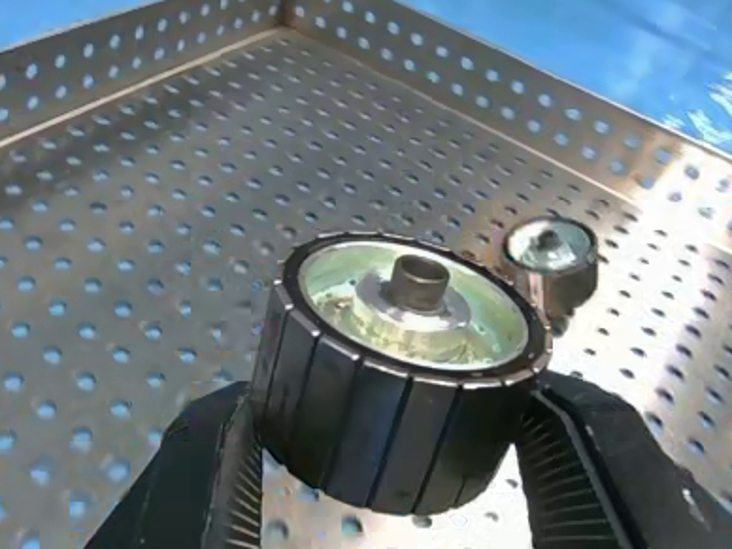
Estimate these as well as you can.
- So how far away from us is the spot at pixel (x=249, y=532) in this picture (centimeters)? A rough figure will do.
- around 8cm
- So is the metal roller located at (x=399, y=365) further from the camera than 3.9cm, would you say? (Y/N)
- Y
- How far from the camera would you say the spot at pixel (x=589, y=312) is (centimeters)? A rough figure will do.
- around 30cm
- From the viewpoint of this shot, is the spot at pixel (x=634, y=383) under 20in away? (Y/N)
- Y
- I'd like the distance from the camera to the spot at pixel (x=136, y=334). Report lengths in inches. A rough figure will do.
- around 9in
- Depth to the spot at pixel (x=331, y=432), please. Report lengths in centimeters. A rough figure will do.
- around 9cm
